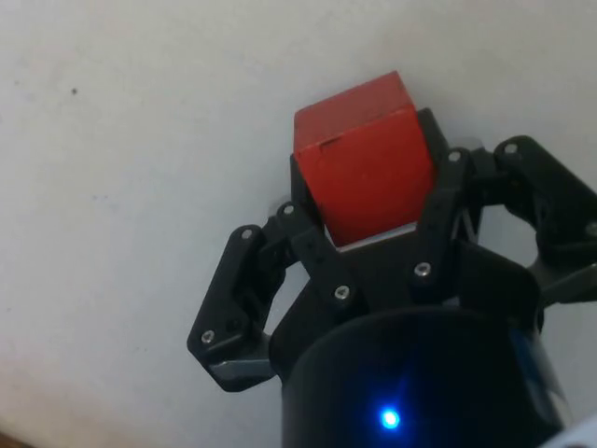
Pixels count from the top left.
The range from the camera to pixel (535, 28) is 28 centimetres.
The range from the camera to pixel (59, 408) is 43 centimetres.
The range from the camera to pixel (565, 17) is 28 centimetres.
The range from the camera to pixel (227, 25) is 29 centimetres.
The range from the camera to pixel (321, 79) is 30 centimetres.
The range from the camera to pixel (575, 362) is 39 centimetres.
